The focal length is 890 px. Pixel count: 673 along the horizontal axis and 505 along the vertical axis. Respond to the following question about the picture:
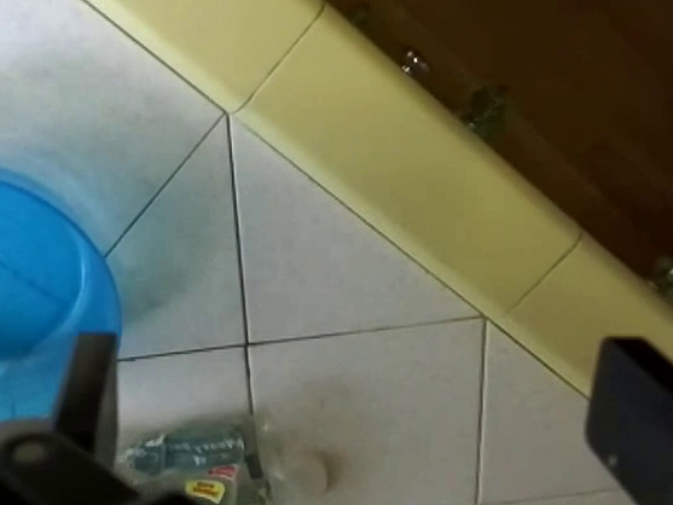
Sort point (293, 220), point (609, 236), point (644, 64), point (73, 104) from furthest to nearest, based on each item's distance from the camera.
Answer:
point (609, 236), point (644, 64), point (293, 220), point (73, 104)

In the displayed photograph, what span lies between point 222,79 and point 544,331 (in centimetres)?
18.6

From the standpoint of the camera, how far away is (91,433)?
122mm

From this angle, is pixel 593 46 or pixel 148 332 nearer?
pixel 148 332

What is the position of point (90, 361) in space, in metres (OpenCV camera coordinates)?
(-0.039, 0.018, 0.138)

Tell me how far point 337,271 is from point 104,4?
0.147 m

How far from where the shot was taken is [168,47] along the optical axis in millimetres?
326

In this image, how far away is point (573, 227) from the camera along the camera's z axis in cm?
40.2

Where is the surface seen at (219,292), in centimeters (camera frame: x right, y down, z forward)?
(-5.0, 1.7, 37.8)

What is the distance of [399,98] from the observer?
0.354 meters

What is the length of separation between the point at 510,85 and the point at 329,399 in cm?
99.1

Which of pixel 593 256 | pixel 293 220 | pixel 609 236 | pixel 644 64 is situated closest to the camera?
pixel 293 220

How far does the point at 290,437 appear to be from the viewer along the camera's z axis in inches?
16.41

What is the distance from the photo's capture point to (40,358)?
0.364 m

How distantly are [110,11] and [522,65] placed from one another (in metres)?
1.068

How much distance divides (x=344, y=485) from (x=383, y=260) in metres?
0.120

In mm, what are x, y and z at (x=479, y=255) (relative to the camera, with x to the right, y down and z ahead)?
(59, 1, 392)

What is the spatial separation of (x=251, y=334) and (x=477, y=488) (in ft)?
0.480

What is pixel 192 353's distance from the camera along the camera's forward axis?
38.8cm

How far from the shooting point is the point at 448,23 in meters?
1.264

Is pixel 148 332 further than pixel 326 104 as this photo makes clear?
Yes

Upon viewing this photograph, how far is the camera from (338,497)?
438mm

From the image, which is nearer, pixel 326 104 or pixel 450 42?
pixel 326 104
